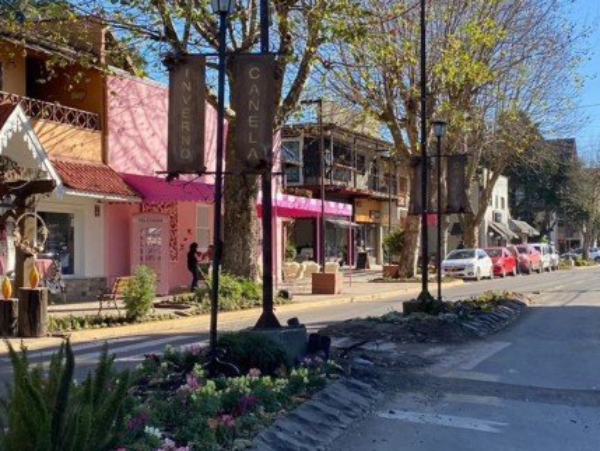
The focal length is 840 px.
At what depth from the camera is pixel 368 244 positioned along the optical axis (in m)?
50.3

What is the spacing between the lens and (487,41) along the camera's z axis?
16922 millimetres

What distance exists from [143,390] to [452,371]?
422 centimetres

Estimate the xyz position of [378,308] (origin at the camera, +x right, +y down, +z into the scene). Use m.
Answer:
(1.97, 2.09, 20.87)

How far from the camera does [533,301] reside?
21541 mm

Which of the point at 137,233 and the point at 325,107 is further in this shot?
the point at 325,107

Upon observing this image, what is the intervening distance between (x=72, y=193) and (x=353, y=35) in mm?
7833

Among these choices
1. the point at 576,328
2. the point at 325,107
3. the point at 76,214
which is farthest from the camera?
the point at 325,107

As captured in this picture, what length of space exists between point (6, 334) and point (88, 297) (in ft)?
25.2

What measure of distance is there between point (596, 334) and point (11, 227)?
12219mm

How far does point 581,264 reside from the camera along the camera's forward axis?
2488 inches

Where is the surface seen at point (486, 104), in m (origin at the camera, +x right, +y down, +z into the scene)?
(7.29, -4.74, 32.48)

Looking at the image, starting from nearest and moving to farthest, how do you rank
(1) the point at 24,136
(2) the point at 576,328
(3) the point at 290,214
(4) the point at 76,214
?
(2) the point at 576,328 → (1) the point at 24,136 → (4) the point at 76,214 → (3) the point at 290,214

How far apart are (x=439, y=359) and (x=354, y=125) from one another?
18533mm

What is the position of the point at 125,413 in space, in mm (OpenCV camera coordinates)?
(-1250, 1352, 6093)

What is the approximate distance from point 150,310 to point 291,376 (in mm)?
9777

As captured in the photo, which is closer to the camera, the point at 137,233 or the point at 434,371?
the point at 434,371

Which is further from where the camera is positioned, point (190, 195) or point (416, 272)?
point (416, 272)

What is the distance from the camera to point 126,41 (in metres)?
18.8

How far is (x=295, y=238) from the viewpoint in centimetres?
4533

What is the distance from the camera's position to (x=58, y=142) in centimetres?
2102

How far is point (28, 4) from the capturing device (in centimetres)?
1688

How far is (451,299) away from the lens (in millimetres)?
23219
